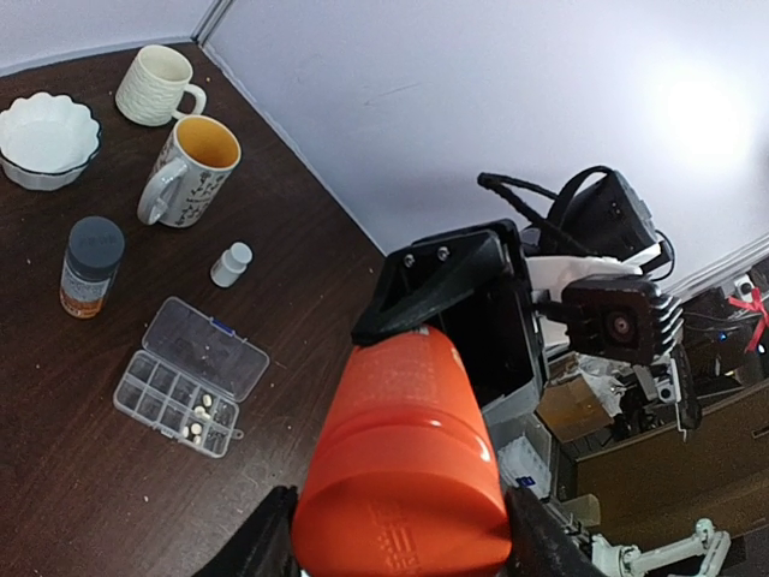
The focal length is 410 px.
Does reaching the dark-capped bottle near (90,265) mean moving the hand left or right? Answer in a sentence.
Aligning the TCP with the dark-capped bottle near (90,265) requires a shift to the left.
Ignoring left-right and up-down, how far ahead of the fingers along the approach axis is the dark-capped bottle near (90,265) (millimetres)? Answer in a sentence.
The dark-capped bottle near (90,265) lies ahead of the gripper tips, along the gripper axis, by 184 mm.
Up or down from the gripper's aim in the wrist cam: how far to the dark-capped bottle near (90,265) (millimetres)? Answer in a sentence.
In the eye-in-hand camera, the up/down gap between the gripper's aim and the dark-capped bottle near (90,265) is 5 mm up.
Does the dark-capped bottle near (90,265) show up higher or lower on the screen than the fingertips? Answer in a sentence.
The dark-capped bottle near (90,265) is higher in the photo.
